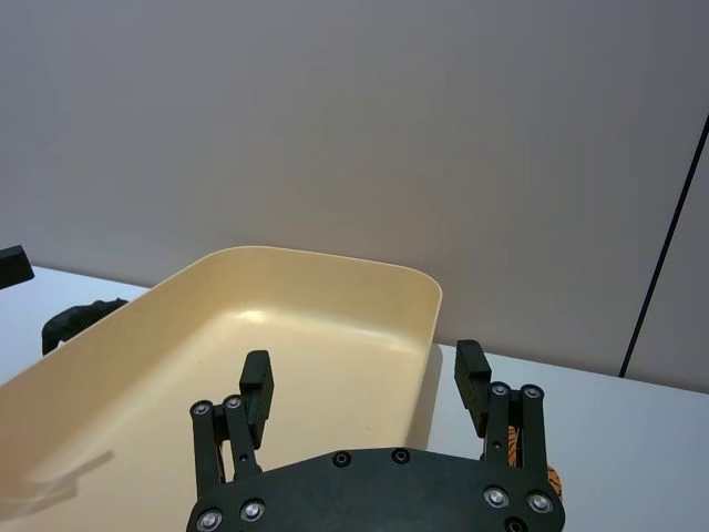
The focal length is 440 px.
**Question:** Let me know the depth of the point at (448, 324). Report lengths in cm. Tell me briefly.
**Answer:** Depth: 45.3cm.

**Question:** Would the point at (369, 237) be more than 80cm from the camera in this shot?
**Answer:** No.

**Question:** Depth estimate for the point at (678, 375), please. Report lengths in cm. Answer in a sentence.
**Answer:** The point at (678, 375) sits about 39.8cm away.

